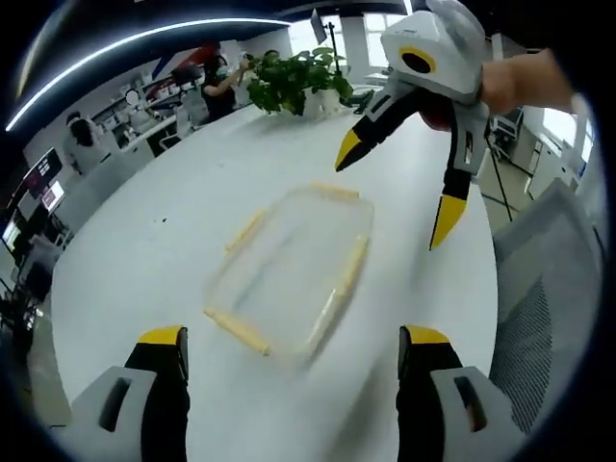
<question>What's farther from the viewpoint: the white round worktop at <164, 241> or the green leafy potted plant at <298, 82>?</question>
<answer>The green leafy potted plant</answer>
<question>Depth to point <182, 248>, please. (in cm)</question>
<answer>30cm</answer>
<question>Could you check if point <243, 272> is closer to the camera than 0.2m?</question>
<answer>No</answer>
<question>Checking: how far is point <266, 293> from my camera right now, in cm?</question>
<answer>23cm</answer>
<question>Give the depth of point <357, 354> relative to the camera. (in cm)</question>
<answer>17cm</answer>
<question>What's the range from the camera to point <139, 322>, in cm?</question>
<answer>21cm</answer>
